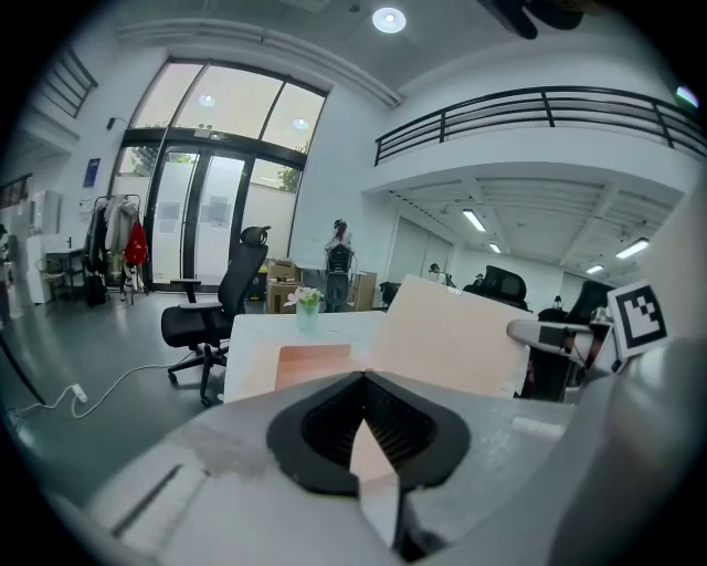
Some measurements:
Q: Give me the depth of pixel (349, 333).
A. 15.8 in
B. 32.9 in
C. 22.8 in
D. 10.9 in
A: C
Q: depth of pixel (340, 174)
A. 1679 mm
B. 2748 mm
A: B
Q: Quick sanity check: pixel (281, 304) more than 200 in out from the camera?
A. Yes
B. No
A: B
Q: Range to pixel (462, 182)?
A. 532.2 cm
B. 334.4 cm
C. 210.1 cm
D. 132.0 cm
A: C
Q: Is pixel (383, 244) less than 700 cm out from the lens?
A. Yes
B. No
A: A
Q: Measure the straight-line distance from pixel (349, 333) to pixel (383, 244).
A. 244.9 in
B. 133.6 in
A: B
